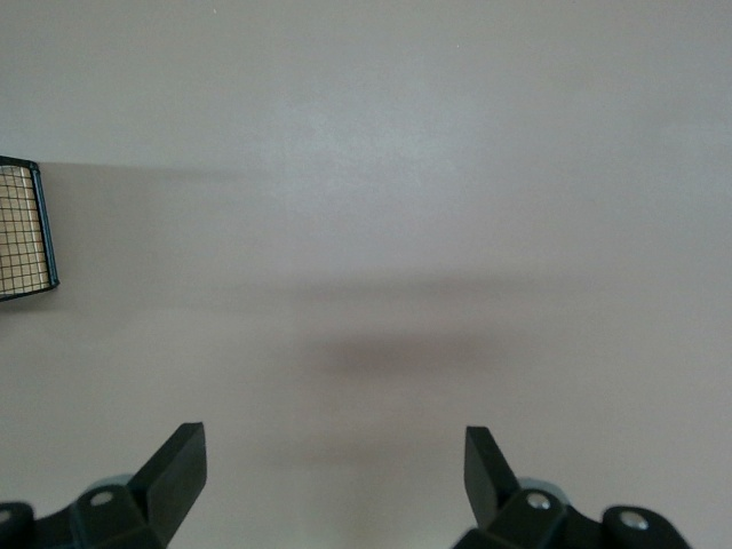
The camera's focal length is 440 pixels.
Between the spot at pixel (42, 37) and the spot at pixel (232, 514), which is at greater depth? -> The spot at pixel (232, 514).
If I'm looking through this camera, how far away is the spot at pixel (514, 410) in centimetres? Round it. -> 57 centimeters.
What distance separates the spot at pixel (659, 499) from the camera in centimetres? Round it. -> 58 centimeters.
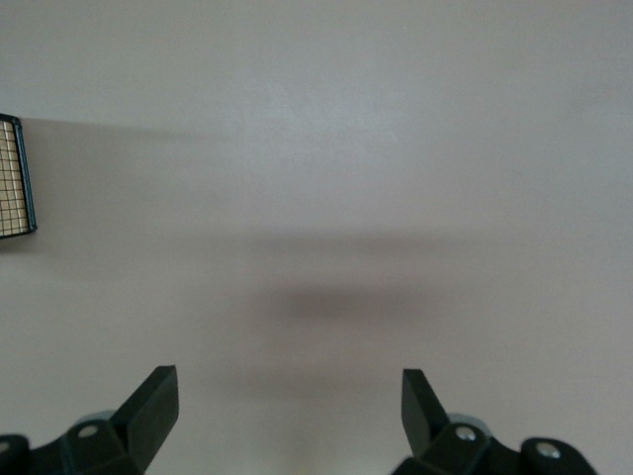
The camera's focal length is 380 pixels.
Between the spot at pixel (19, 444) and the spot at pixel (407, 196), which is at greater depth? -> The spot at pixel (407, 196).
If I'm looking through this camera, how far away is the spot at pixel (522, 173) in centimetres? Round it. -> 51 centimeters.
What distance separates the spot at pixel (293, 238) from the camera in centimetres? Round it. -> 53 centimeters.
